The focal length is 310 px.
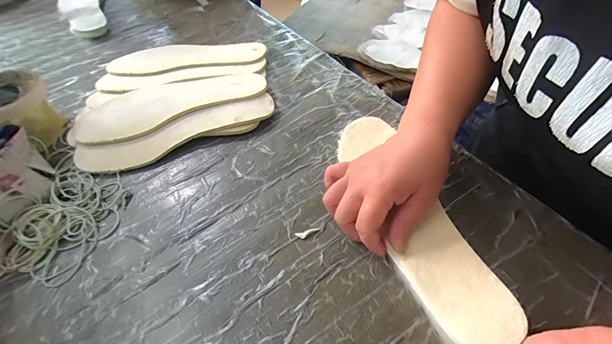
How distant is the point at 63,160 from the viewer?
407 mm

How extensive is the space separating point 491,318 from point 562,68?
19.0 centimetres

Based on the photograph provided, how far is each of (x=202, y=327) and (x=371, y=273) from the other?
0.535 feet

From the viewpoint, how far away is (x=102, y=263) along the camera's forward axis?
0.322m

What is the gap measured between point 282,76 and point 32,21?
542 mm

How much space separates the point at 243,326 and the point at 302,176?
6.71 inches

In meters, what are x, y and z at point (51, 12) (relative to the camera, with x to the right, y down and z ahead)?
(-0.511, -0.321, 0.627)

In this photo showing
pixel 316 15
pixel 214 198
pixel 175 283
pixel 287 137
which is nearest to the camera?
pixel 175 283

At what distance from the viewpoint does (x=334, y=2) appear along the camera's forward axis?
3.222 feet

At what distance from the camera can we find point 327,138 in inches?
15.89

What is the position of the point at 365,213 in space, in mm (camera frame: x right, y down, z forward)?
(52, 36, 273)

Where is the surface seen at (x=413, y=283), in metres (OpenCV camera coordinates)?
(0.092, 0.095, 0.267)

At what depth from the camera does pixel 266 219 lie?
13.40 inches

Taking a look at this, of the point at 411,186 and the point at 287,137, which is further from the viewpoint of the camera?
the point at 287,137

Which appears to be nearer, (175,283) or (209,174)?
(175,283)

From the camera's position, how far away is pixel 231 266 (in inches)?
12.31

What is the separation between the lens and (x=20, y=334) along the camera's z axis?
11.20 inches

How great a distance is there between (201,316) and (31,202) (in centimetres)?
23.8

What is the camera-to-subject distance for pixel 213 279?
30.6 cm

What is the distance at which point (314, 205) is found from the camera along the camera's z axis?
1.134ft

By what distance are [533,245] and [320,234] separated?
0.671ft

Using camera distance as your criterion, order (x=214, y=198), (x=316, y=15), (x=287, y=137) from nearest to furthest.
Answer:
(x=214, y=198) → (x=287, y=137) → (x=316, y=15)

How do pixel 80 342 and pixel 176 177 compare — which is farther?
pixel 176 177
